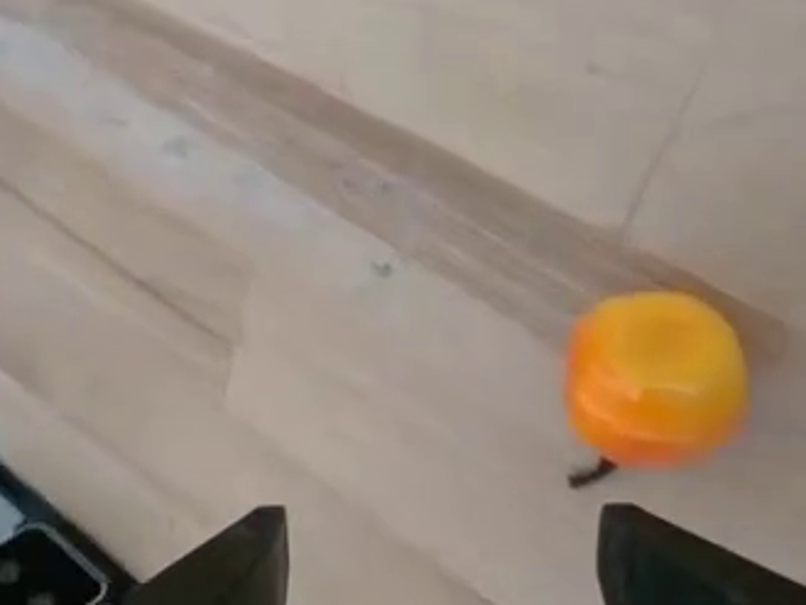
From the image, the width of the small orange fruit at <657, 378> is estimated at 2.9 cm.
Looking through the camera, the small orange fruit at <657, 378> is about 12.9 cm away.
